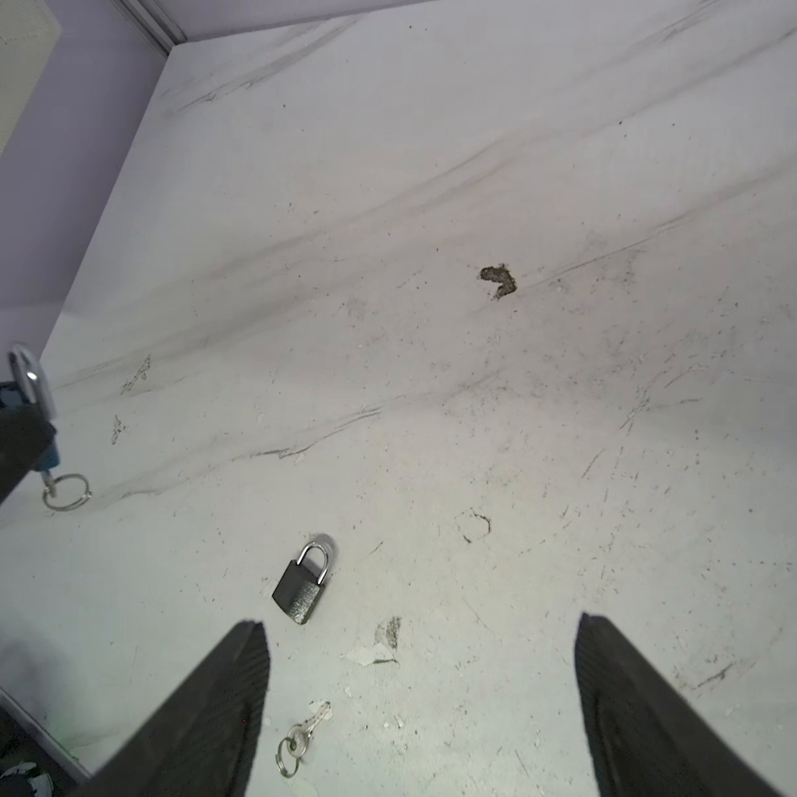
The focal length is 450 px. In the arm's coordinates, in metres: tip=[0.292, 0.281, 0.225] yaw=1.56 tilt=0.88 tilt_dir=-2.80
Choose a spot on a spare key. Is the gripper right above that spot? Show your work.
Spare key: at (303, 734)
Where the gripper would land: (541, 582)
Gap right in the picture ≈ -0.166 m
Gap up in the picture ≈ -0.092 m
Picture right, in the arm's axes = (cos(yaw), sin(yaw)) = (cos(1.56), sin(1.56)) = (0.011, 1.000)
Picture up, in the arm's axes = (-sin(yaw), cos(yaw)) = (-1.000, 0.011)
Move = gap right * picture right + gap up * picture up = -0.166 * (0.011, 1.000) + (-0.092) * (-1.000, 0.011) = (0.090, -0.167) m
Target = tip + move = (0.292, 0.281) + (0.090, -0.167) = (0.382, 0.114) m
Distance to move = sqrt(0.090^2 + (-0.167)^2) = 0.190 m
Lined up (within 0.02 m)? 0.190 >= 0.02, so no
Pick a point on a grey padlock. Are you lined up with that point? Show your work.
Grey padlock: at (299, 586)
Where the gripper would land: (541, 582)
Gap right in the picture ≈ -0.167 m
Gap up in the picture ≈ -0.004 m
Picture right, in the arm's axes = (cos(yaw), sin(yaw)) = (cos(1.56), sin(1.56)) = (0.011, 1.000)
Picture up, in the arm's axes = (-sin(yaw), cos(yaw)) = (-1.000, 0.011)
Move = gap right * picture right + gap up * picture up = -0.167 * (0.011, 1.000) + (-0.004) * (-1.000, 0.011) = (0.002, -0.167) m
Target = tip + move = (0.292, 0.281) + (0.002, -0.167) = (0.294, 0.114) m
Distance to move = sqrt(0.002^2 + (-0.167)^2) = 0.167 m
Lined up (within 0.02 m)? 0.167 >= 0.02, so no
